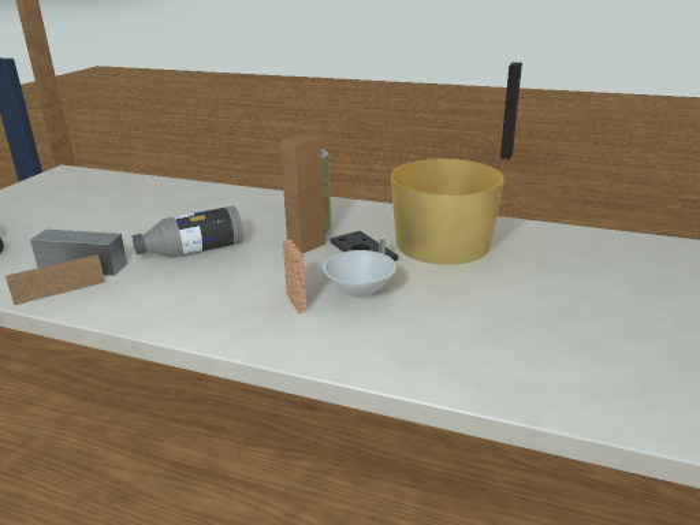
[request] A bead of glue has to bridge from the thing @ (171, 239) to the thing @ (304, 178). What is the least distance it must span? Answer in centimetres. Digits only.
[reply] 6.7
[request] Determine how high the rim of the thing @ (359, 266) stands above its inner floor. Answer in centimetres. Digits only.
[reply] 3.5
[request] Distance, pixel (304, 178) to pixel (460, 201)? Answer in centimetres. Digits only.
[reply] 22.9
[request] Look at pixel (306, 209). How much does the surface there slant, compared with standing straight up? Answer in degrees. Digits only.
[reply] 0
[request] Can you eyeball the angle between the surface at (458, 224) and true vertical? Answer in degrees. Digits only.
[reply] 5
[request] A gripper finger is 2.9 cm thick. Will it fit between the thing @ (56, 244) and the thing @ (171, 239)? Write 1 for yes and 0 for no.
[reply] 0
